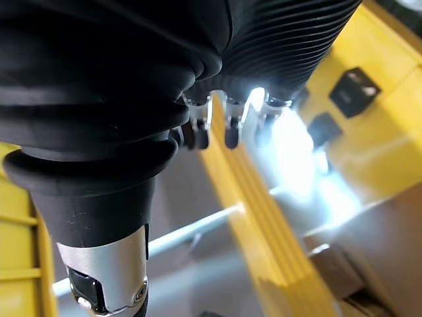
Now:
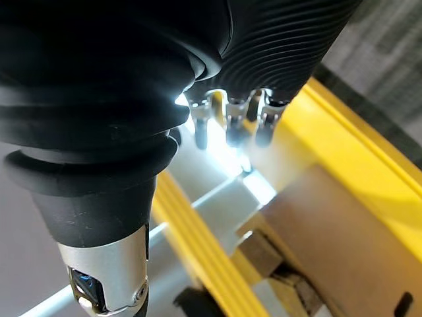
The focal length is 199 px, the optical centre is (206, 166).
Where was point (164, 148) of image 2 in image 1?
on the gripper
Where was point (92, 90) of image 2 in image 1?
on the gripper
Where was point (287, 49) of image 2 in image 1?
on the gripper
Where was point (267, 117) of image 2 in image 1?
on the gripper
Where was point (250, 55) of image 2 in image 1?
on the gripper
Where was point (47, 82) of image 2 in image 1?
on the gripper
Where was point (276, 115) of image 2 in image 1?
on the gripper
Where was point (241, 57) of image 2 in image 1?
on the gripper
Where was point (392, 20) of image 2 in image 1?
out of view
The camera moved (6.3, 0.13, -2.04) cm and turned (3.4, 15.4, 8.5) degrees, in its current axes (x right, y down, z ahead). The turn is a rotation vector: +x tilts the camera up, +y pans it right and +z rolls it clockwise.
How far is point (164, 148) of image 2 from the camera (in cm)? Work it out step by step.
In image 1: it moves with the camera, so can't triangulate
Estimated depth ≈ 7.0 cm
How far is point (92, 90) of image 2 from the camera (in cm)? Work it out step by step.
In image 1: it moves with the camera, so can't triangulate
Estimated depth ≈ 4.7 cm
